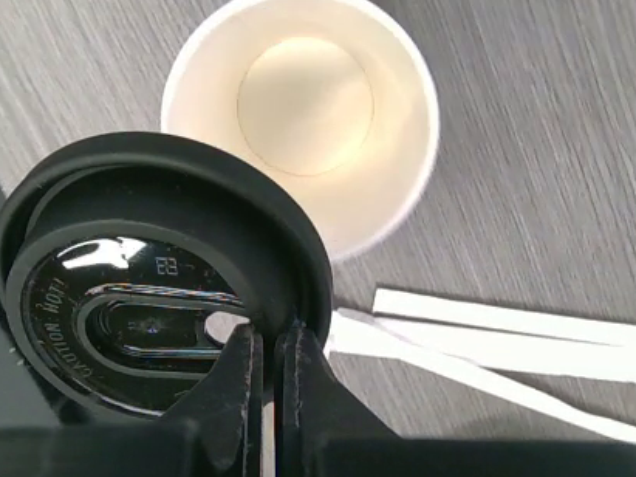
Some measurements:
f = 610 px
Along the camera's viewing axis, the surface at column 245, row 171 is 13 centimetres out.
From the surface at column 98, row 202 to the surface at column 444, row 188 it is 20 centimetres.
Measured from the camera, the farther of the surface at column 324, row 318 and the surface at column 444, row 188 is the surface at column 444, row 188.
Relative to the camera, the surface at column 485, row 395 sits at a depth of 32 centimetres.
